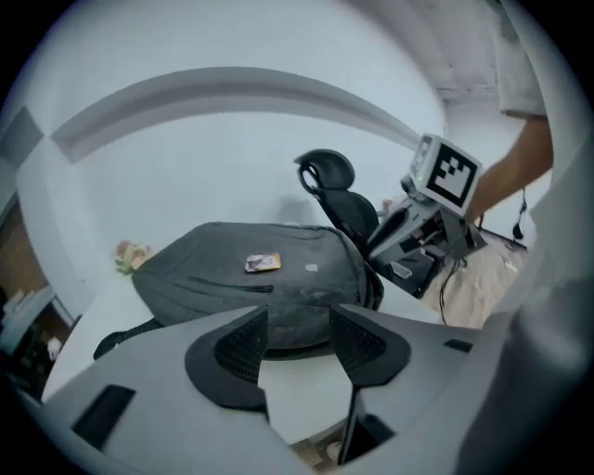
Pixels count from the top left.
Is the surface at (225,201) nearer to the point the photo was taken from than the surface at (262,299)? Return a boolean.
False
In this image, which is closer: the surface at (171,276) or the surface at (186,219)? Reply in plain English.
The surface at (171,276), by the look of it.
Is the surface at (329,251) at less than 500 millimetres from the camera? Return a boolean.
True
